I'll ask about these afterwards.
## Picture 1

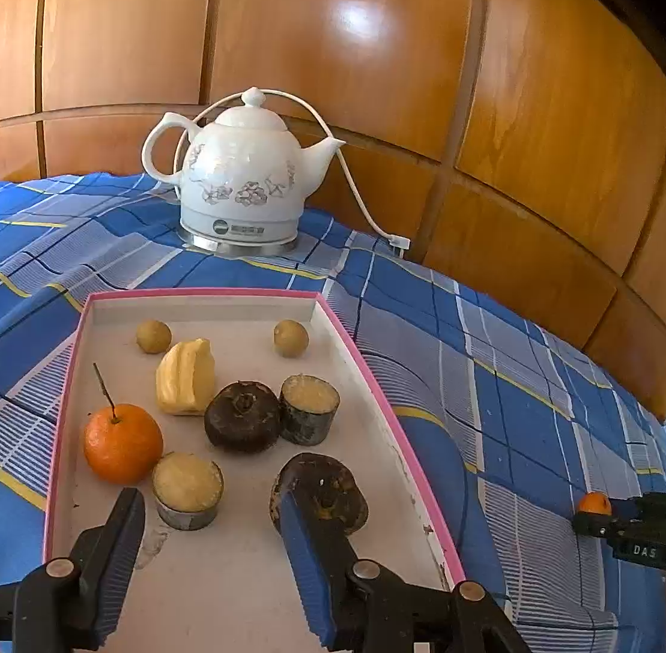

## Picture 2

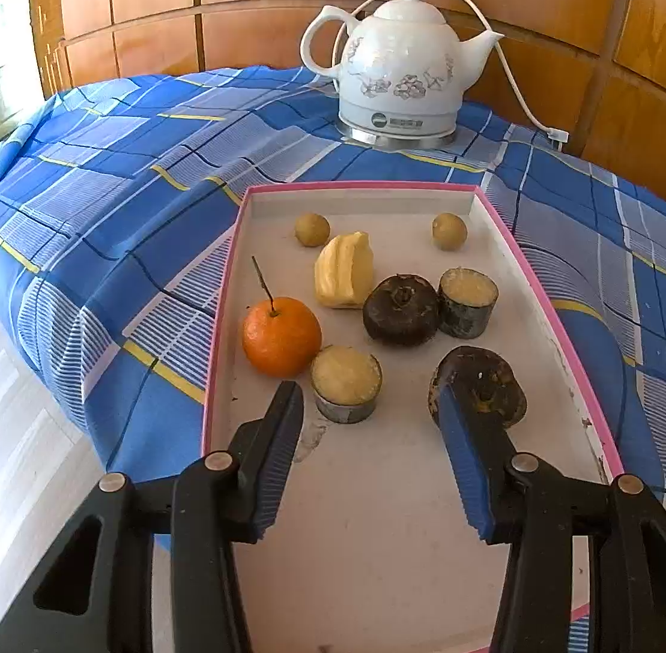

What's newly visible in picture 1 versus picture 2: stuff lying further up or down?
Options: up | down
up
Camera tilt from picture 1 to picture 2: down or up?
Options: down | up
down
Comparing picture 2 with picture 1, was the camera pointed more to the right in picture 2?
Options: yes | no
no
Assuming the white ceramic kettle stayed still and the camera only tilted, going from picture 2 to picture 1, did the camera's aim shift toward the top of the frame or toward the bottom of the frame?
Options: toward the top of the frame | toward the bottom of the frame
toward the top of the frame
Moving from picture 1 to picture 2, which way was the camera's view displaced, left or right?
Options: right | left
left
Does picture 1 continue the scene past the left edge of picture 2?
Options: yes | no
no
